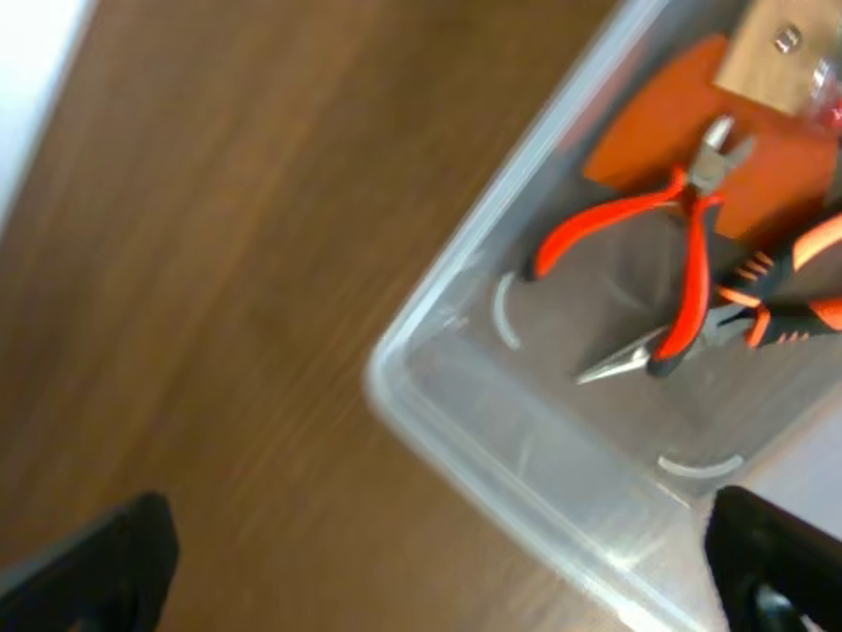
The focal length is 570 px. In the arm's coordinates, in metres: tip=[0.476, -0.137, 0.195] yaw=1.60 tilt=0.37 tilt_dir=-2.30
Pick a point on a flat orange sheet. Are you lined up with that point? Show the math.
Flat orange sheet: pixel (777, 150)
Spot straight below the gripper: (553, 308)
Gap right in the image ≈ 0.091 m
Gap up in the image ≈ 0.075 m
Image right, in the arm's axes = (cos(yaw), sin(yaw)) = (cos(1.60), sin(1.60)) = (-0.029, 1.000)
Image up, in the arm's axes = (-sin(yaw), cos(yaw)) = (-1.000, -0.029)
Move = gap right * image right + gap up * image up = 0.091 * (-0.029, 1.000) + 0.075 * (-1.000, -0.029) = (-0.078, 0.089) m
Goal = tip + move = (0.476, -0.137) + (-0.078, 0.089) = (0.398, -0.048) m
Distance to move = sqrt((-0.078)^2 + 0.089^2) = 0.118 m
Lined up (within 0.02 m)? 0.118 >= 0.02, so no
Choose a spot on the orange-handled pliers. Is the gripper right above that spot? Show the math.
Orange-handled pliers: pixel (699, 269)
Spot straight below the gripper: (553, 308)
Gap right in the image ≈ 0.065 m
Gap up in the image ≈ 0.023 m
Image right, in the arm's axes = (cos(yaw), sin(yaw)) = (cos(1.60), sin(1.60)) = (-0.029, 1.000)
Image up, in the arm's axes = (-sin(yaw), cos(yaw)) = (-1.000, -0.029)
Move = gap right * image right + gap up * image up = 0.065 * (-0.029, 1.000) + 0.023 * (-1.000, -0.029) = (-0.025, 0.064) m
Goal = tip + move = (0.476, -0.137) + (-0.025, 0.064) = (0.451, -0.073) m
Distance to move = sqrt((-0.025)^2 + 0.064^2) = 0.069 m
Lined up (within 0.02 m)? 0.069 >= 0.02, so no
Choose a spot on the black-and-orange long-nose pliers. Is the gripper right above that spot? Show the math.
Black-and-orange long-nose pliers: pixel (839, 301)
Spot straight below the gripper: (553, 308)
Gap right in the image ≈ 0.122 m
Gap up in the image ≈ 0.012 m
Image right, in the arm's axes = (cos(yaw), sin(yaw)) = (cos(1.60), sin(1.60)) = (-0.029, 1.000)
Image up, in the arm's axes = (-sin(yaw), cos(yaw)) = (-1.000, -0.029)
Move = gap right * image right + gap up * image up = 0.122 * (-0.029, 1.000) + 0.012 * (-1.000, -0.029) = (-0.016, 0.122) m
Goal = tip + move = (0.476, -0.137) + (-0.016, 0.122) = (0.460, -0.015) m
Distance to move = sqrt((-0.016)^2 + 0.122^2) = 0.123 m
Lined up (within 0.02 m)? 0.123 >= 0.02, so no
